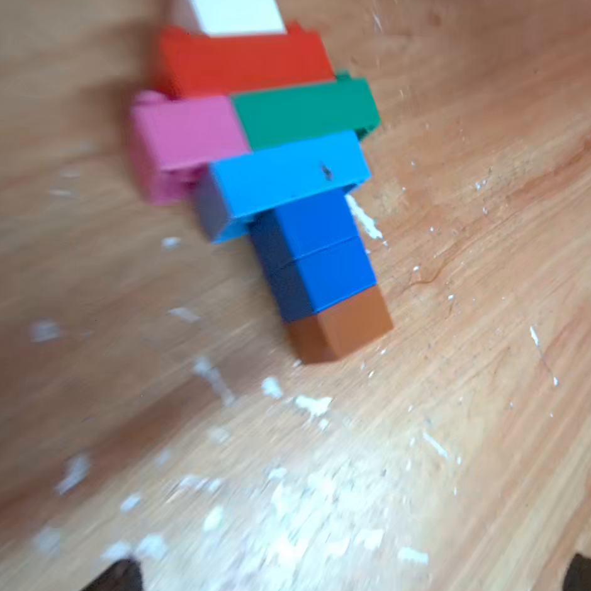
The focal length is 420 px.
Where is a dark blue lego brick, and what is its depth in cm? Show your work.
Position in the image: (331, 274)
Edge pixels: (275, 300), (368, 259)
Size in the image = √((368 - 275)² + (300 - 259)²) = 102 px
Real size ≈ 4.1 cm
Distance = focal length · real size / size in the image = 420 · 4.1 / 102 = 16.9 cm
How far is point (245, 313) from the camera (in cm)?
17.4
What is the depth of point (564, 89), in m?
0.319
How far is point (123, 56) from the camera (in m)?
0.159
